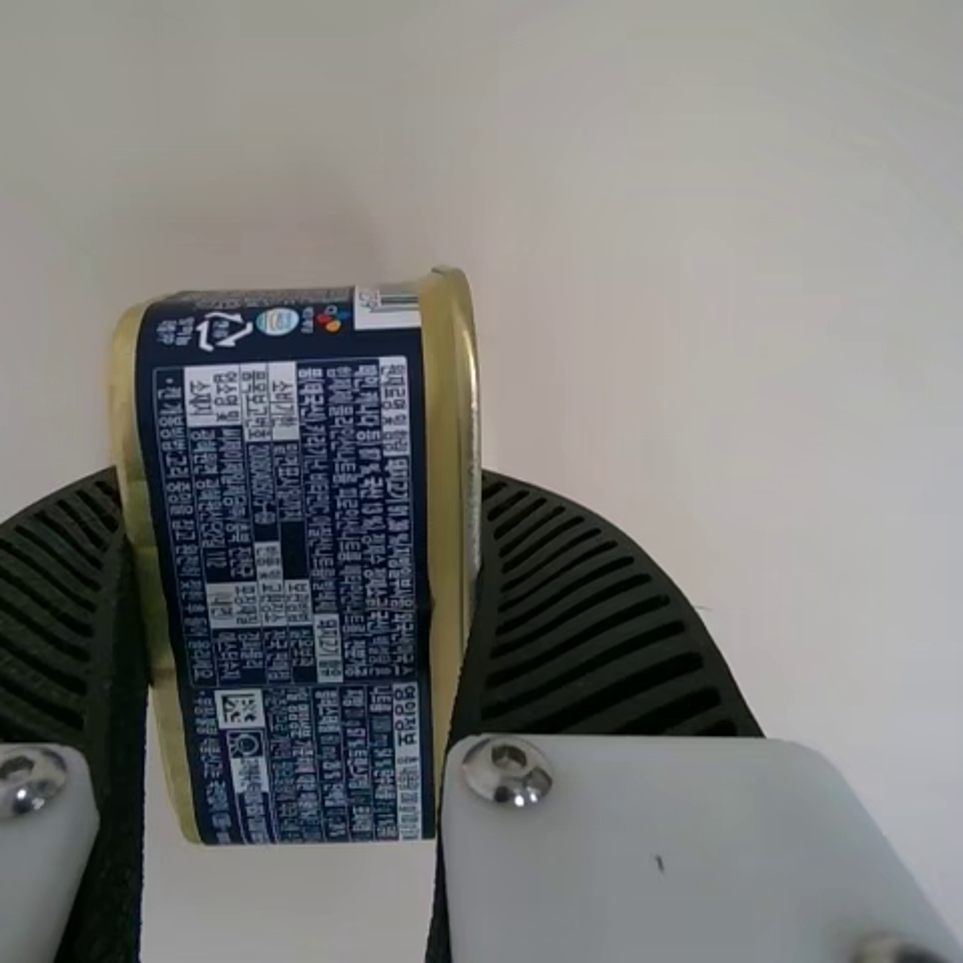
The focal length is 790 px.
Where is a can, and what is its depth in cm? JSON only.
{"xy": [295, 426], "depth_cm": 10.5}
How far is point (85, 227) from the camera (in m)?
0.19
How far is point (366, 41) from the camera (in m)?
0.17
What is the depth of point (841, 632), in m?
0.18
